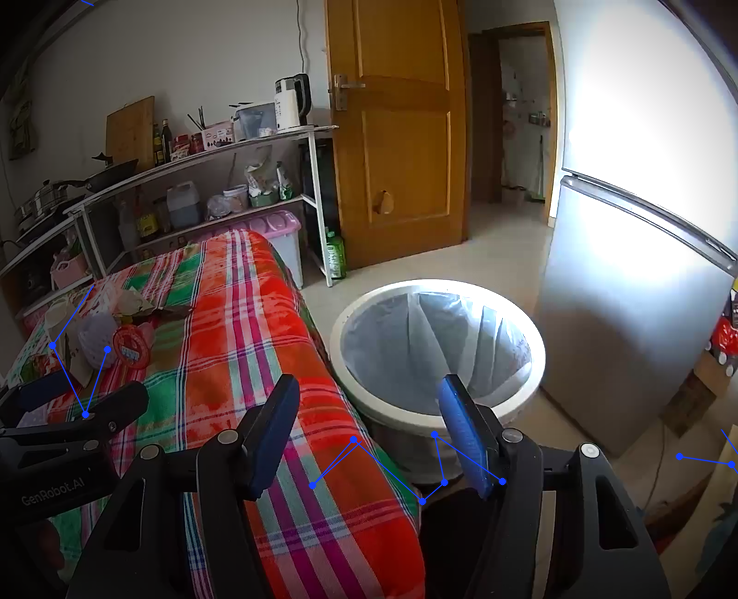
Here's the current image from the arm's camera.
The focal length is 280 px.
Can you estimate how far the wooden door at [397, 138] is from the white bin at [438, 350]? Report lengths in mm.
1158 mm

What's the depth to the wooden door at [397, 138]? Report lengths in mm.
1179 mm

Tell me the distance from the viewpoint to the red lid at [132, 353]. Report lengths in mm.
203 mm

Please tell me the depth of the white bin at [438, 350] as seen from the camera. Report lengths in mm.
433 mm

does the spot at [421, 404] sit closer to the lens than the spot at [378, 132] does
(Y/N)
Y

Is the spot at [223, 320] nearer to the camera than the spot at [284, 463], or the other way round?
the spot at [284, 463]

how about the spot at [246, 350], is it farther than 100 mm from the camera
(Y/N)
Y

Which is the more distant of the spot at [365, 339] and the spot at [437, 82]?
the spot at [437, 82]

